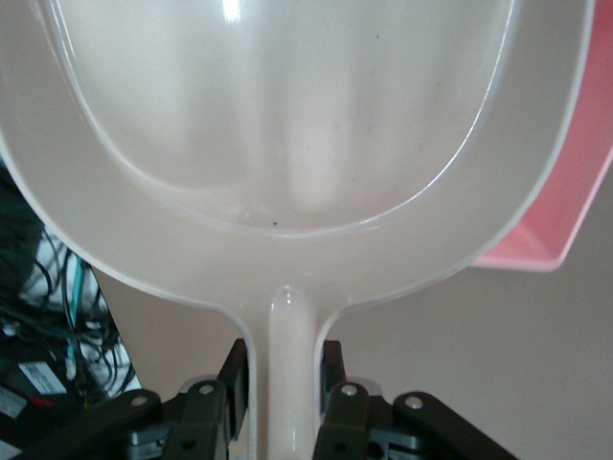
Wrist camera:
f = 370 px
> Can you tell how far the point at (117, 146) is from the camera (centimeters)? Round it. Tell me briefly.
Around 17 cm.
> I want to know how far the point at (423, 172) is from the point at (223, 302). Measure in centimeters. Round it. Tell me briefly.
Looks like 11 cm.
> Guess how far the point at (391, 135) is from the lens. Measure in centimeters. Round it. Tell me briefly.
The depth is 18 cm.
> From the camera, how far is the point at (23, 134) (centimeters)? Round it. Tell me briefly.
14 cm, roughly.
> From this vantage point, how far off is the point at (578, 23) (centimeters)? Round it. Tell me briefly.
13 cm.
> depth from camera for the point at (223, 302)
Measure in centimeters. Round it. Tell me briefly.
Close to 15 cm.
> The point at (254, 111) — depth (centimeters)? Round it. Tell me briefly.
Around 18 cm.
